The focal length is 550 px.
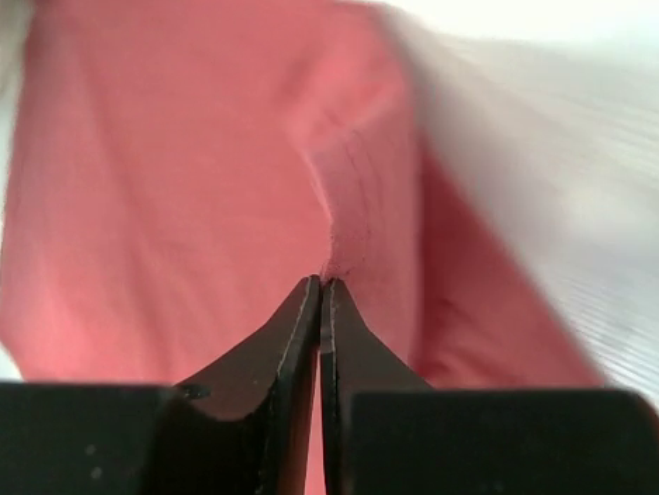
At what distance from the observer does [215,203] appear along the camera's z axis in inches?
15.25

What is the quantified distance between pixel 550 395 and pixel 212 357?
0.399 m

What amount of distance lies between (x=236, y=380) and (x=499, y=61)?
0.217 m

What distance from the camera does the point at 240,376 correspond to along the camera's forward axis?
0.083 meters

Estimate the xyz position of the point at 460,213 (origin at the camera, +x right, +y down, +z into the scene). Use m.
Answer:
(0.065, -0.017, 0.270)

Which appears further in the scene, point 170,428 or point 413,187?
point 413,187

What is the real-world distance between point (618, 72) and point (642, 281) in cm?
8.7

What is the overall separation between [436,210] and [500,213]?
0.034 meters

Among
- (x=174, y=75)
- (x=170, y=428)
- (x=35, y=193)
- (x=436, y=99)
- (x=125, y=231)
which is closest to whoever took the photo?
(x=170, y=428)

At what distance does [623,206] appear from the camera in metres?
0.224

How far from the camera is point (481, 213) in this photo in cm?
26.3

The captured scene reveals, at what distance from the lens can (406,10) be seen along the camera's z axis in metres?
0.274

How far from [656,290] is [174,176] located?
0.323 metres

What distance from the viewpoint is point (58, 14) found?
1.614 feet

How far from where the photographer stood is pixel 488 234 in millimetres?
263

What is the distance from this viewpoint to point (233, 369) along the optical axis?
8.7 cm

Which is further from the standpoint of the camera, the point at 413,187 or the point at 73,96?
the point at 73,96

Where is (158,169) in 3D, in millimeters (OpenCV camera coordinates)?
(-132, -60, 425)

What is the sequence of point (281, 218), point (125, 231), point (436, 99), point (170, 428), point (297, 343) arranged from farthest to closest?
1. point (125, 231)
2. point (281, 218)
3. point (436, 99)
4. point (297, 343)
5. point (170, 428)

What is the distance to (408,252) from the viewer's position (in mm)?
281

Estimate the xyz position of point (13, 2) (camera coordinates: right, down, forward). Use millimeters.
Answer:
(-314, -243, 541)

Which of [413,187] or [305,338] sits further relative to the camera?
[413,187]

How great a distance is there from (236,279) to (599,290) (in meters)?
0.235
